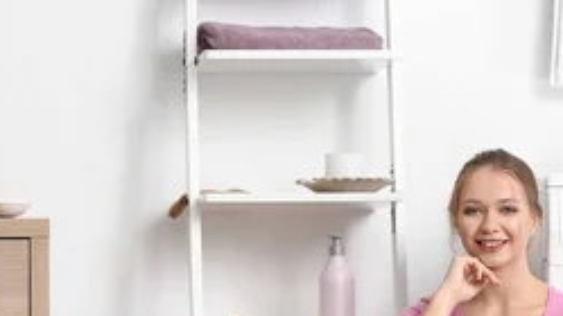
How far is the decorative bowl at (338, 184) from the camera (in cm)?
345.5
